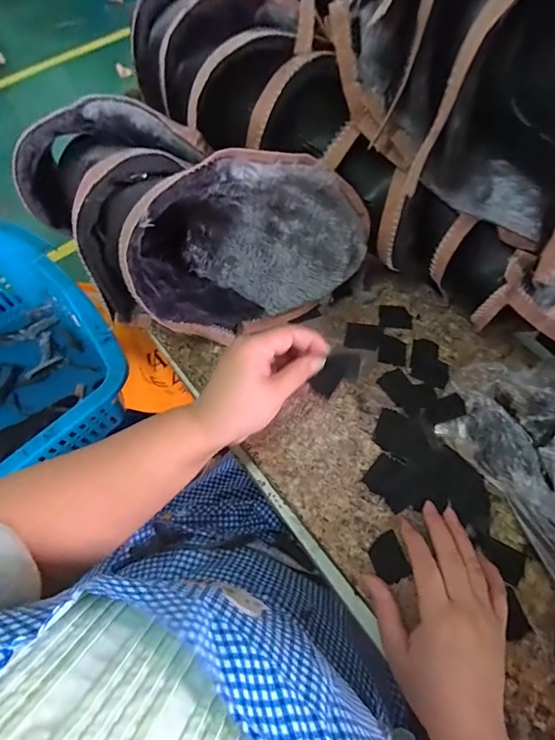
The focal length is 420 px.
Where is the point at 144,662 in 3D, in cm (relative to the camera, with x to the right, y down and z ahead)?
(-6.1, 13.4, 19.4)

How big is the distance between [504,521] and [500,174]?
11.69 inches

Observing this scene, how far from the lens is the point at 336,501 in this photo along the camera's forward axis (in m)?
0.38

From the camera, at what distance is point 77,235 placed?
15.65 inches

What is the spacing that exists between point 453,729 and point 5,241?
88.8cm

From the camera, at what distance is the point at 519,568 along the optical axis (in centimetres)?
35.7

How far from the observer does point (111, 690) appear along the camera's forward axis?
0.592 ft

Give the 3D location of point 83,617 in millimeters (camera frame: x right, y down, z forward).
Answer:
(-95, 121, 208)

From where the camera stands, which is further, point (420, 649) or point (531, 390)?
point (531, 390)

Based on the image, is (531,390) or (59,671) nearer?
(59,671)

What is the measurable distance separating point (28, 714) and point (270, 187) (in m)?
0.36

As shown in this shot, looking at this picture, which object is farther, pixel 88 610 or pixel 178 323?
pixel 178 323

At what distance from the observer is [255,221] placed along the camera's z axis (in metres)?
0.40

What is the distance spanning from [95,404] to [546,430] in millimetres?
527

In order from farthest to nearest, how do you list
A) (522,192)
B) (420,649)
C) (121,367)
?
(121,367) > (522,192) > (420,649)

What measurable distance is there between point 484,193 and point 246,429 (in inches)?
10.64

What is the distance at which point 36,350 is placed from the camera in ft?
2.63

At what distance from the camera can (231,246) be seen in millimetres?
432

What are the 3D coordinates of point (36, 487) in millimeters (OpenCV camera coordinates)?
(-179, 87, 315)

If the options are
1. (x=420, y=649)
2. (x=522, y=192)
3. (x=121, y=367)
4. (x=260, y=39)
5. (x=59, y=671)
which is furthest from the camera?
(x=121, y=367)

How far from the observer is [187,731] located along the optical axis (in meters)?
0.18

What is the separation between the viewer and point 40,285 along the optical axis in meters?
0.81

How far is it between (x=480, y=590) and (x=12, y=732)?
305mm
